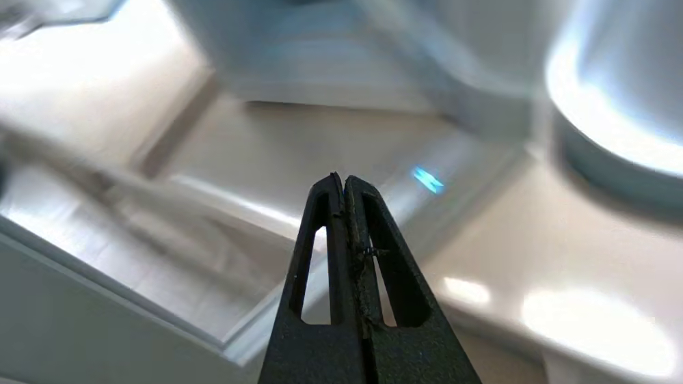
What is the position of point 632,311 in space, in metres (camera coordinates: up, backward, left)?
(-0.087, -0.332, -0.209)

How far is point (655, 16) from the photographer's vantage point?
470 millimetres

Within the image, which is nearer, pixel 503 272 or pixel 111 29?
pixel 503 272

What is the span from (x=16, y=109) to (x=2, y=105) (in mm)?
83

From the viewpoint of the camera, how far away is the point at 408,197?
1.471 feet

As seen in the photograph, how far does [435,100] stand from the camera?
1.519ft

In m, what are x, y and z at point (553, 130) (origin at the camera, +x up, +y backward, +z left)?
(0.053, -0.407, -0.185)

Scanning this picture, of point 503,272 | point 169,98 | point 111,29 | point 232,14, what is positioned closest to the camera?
point 503,272

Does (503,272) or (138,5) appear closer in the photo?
(503,272)

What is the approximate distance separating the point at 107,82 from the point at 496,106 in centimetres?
74.0

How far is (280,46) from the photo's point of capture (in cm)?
58.7

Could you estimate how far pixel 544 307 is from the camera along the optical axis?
1.157ft

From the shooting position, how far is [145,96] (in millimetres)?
754

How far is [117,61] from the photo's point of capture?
0.88 metres

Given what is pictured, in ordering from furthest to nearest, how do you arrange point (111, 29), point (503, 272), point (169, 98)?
point (111, 29), point (169, 98), point (503, 272)

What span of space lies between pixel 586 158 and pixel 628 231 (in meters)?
0.07

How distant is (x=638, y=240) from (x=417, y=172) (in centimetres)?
19.3

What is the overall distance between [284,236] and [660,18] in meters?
0.43

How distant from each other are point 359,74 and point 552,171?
0.22 m

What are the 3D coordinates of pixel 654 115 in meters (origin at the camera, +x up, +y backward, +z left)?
(0.066, -0.411, -0.271)

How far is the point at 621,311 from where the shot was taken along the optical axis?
334 millimetres

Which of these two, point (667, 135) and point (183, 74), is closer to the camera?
point (667, 135)

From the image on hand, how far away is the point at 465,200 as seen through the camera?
0.43m
